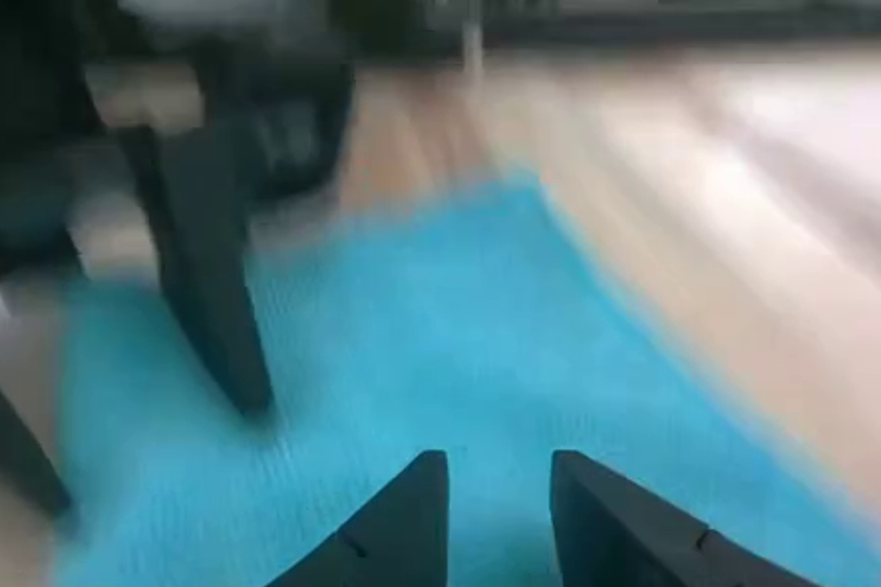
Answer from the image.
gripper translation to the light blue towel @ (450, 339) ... 0.8 centimetres to the left, 0.0 centimetres up, 6.9 centimetres forward
